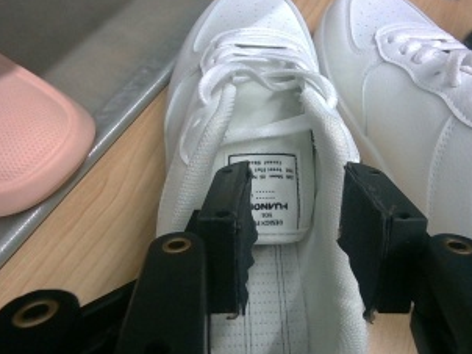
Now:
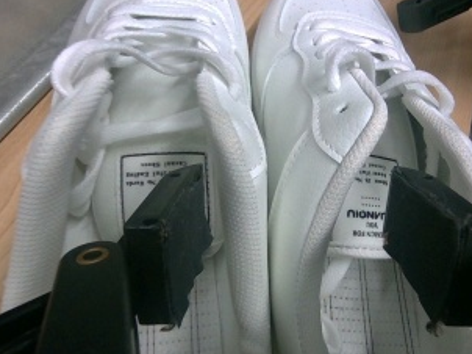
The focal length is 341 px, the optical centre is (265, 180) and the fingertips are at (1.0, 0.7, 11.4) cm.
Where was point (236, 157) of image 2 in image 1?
[344, 150]
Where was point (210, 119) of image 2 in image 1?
[322, 122]
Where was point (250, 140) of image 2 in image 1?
[350, 138]
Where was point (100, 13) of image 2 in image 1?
[207, 43]
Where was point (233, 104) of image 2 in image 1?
[331, 112]
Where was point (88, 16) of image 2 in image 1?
[194, 46]
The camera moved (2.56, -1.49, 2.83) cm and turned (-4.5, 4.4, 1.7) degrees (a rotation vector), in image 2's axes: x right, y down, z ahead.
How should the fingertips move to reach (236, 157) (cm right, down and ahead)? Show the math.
Same point in image 1: (344, 150)
Lens distortion: small
With the camera's turn undone = (344, 150) rotated by (4.5, -4.4, -1.7) degrees = (316, 121)
Parallax in x = 316 - 236 = 80 px
Pixels from centre = 316 - 265 = 51 px
Depth = (focal length · move right - pixels from centre · move ahead) / parallax = (341 · 2.56 - 51 · 2.83) / 80 = (872.96 - 144.33) / 80 = 728.63 / 80 = 9.1 cm
Right of the camera = (x - centre x) · depth / focal length = (236 - 265) · 9.1 / 341 = -0.8 cm
Down from the camera = (y - centre y) · depth / focal length = (157 - 180) · 9.1 / 341 = -0.6 cm
Offset = (right, down, depth) - fingertips = (-0.8, -0.6, 9.1) - (1.0, 0.7, 11.4) = (-1.8, -1.3, -2.3) cm
Would the fingertips close on that exact spot? no
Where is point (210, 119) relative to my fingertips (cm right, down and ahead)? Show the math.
Same point in image 1: (322, 122)
Lens distortion: small
With the camera's turn undone = (322, 122) rotated by (4.5, -4.4, -1.7) degrees = (294, 93)
Parallax in x = 294 - 210 = 84 px
Pixels from centre = 294 - 265 = 29 px
Depth = (focal length · move right - pixels from centre · move ahead) / parallax = (341 · 2.56 - 29 · 2.83) / 84 = (872.96 - 82.07) / 84 = 790.89 / 84 = 9.4 cm
Right of the camera = (x - centre x) · depth / focal length = (210 - 265) · 9.4 / 341 = -1.5 cm
Down from the camera = (y - centre y) · depth / focal length = (119 - 180) · 9.4 / 341 = -1.7 cm
Offset = (right, down, depth) - fingertips = (-1.5, -1.7, 9.4) - (1.0, 0.7, 11.4) = (-2.5, -2.4, -2.0) cm
Would the fingertips close on that exact spot? no
